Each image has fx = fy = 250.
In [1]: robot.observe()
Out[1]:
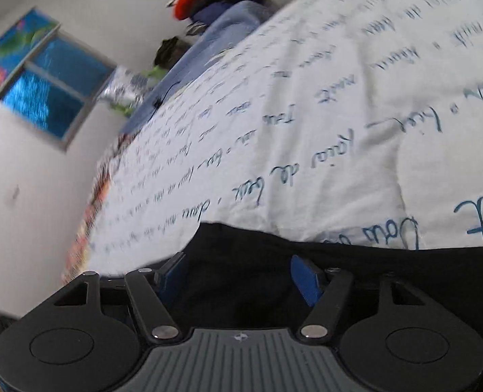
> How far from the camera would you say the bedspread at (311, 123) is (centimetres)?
20.1 centimeters
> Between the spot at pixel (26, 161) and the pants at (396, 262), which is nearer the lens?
the pants at (396, 262)
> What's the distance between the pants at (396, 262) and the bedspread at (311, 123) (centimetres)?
13.6 centimeters
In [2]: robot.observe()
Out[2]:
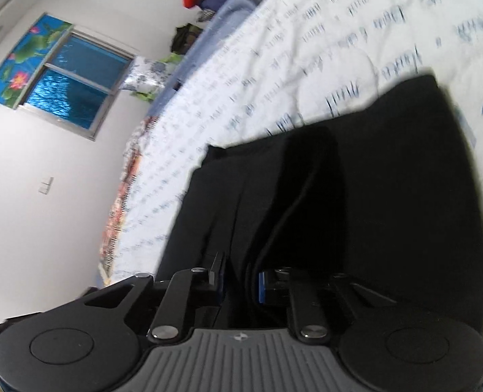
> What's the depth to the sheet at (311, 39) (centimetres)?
25.6 centimeters
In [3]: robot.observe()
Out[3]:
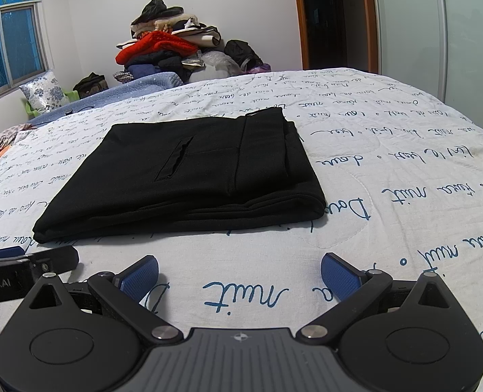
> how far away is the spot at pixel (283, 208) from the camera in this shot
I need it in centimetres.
16.8 centimeters
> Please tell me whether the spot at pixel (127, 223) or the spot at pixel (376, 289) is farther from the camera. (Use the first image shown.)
the spot at pixel (127, 223)
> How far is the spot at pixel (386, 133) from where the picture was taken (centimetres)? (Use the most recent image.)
25.8 centimeters
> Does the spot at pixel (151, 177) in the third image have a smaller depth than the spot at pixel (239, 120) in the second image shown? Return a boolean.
true
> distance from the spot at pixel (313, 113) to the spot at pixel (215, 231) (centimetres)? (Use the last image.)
24.5 centimeters
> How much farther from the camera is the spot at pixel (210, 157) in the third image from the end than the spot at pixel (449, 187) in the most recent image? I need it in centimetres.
15.0 centimeters
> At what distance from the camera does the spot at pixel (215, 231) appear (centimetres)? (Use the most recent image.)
17.4 centimeters
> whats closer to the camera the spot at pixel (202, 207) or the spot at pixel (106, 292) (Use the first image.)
the spot at pixel (106, 292)
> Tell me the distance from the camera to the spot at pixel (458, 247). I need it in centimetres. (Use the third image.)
11.7 centimeters
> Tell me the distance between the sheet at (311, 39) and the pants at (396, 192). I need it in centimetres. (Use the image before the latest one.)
23.1 centimeters
